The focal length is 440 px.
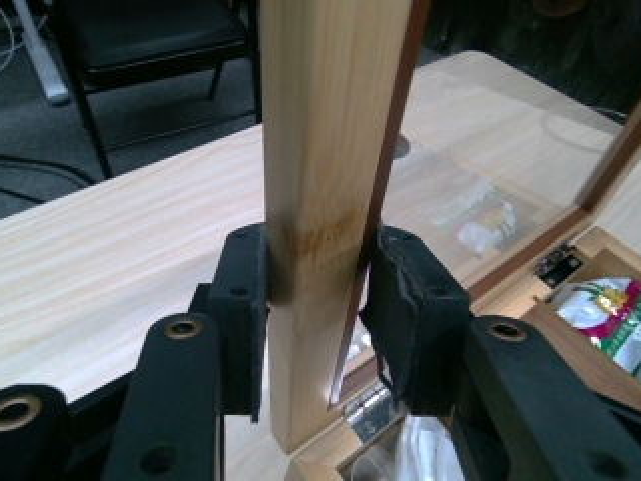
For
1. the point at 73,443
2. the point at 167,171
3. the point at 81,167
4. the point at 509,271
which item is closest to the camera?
the point at 73,443

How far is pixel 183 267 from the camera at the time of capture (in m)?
0.30

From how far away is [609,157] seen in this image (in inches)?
9.70

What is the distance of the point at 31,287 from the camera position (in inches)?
10.93

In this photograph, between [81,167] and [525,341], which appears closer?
[525,341]

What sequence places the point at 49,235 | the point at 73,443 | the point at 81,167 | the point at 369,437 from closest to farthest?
the point at 73,443, the point at 369,437, the point at 49,235, the point at 81,167

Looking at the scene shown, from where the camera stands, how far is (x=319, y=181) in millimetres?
77

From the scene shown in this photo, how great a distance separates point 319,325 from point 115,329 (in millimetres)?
213

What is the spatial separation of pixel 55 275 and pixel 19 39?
1852 mm

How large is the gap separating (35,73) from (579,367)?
1835 mm

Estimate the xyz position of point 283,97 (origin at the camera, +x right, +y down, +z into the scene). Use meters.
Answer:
(-0.006, -0.023, 0.070)

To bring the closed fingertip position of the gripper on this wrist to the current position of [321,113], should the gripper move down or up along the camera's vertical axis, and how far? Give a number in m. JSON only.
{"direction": "up", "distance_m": 0.028}

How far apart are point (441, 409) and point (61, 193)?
131.2cm

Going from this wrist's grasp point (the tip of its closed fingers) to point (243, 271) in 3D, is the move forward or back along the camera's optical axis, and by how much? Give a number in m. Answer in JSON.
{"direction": "back", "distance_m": 0.031}

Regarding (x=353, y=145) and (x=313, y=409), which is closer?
(x=353, y=145)

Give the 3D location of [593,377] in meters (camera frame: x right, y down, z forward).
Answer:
(0.131, 0.066, 0.220)

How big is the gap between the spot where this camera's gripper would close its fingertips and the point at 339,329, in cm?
1.7

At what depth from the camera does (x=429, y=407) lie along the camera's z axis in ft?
0.27

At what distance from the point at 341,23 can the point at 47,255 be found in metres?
0.31

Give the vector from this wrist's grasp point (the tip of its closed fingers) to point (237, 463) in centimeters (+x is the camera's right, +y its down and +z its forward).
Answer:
(-4.5, 11.2, 11.5)

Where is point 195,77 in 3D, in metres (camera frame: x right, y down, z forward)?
(-0.462, -0.602, 1.566)

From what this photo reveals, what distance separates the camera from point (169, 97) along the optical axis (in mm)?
1476

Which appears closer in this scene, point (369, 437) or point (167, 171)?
point (369, 437)

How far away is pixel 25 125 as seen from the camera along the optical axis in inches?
51.32

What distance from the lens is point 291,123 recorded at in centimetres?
7.2

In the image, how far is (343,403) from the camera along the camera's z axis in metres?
0.18

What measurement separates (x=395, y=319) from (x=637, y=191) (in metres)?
0.43
